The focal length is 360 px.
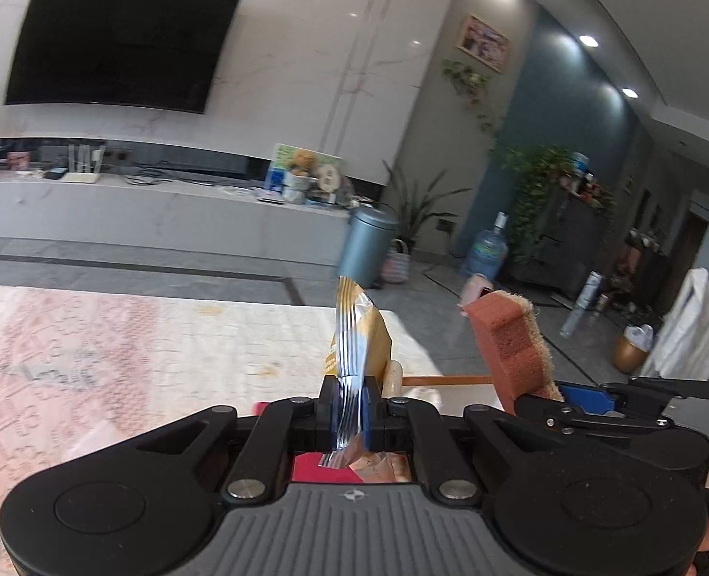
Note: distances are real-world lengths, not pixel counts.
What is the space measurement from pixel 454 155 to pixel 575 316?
5.896ft

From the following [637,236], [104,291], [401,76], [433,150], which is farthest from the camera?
[637,236]

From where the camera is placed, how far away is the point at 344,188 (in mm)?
2041

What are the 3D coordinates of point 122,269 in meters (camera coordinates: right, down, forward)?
(-1.028, -0.091, 1.369)

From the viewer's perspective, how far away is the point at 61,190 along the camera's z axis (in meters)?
1.23

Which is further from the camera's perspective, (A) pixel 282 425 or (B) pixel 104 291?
(B) pixel 104 291

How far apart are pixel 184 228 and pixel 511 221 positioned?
2.35 m

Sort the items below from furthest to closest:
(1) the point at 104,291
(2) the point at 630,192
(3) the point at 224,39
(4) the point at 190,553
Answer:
(2) the point at 630,192 → (3) the point at 224,39 → (1) the point at 104,291 → (4) the point at 190,553

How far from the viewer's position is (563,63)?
2188 mm

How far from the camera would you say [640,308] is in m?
4.01

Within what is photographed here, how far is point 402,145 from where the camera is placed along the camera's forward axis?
2119 mm

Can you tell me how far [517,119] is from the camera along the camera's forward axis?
90.13 inches

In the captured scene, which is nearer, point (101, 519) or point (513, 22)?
point (101, 519)

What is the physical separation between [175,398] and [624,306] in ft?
16.92

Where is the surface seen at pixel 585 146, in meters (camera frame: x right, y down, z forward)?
(2.144, -1.334, 2.673)

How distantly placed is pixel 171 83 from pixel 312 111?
0.78 m

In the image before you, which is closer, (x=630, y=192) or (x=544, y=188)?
(x=544, y=188)

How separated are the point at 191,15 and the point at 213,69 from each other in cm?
32.1

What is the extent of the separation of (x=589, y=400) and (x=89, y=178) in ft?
6.31

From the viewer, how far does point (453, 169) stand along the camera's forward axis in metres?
2.34

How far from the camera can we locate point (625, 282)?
154.27 inches

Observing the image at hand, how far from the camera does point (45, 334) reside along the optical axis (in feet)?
1.33

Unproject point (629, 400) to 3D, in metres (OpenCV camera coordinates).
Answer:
(0.183, 0.073, 0.180)
